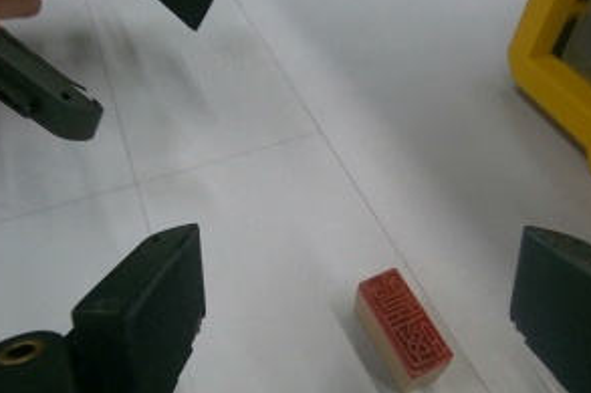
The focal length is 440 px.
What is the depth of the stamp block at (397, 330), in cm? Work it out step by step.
Physical size ≈ 2.1 cm
Endpoints: (374, 344), (427, 313)
Size in pixels = √((427 − 374)² + (344 − 313)²) = 61 px
Distance from the camera = focal length × physical size / size in pixels = 440 × 2.1 / 61 = 15.1 cm
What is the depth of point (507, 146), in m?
0.222
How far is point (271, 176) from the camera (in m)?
0.206
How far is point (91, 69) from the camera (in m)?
0.247
